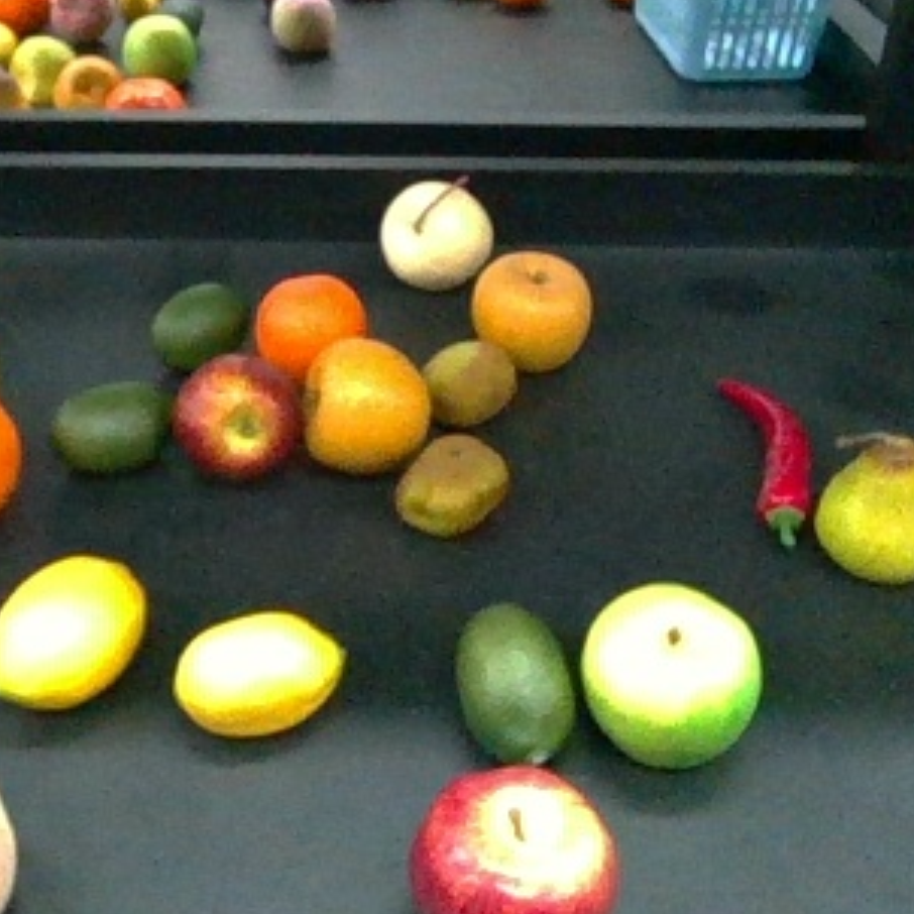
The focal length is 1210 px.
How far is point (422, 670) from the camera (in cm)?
63.7
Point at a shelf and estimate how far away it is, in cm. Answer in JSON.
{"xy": [767, 879], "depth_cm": 53.1}
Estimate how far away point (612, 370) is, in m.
0.879
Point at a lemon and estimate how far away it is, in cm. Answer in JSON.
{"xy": [258, 670], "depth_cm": 58.5}
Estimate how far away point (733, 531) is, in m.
0.729
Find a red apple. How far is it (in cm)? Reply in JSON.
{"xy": [512, 873], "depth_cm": 46.8}
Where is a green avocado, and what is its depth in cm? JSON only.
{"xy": [519, 682], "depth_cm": 57.5}
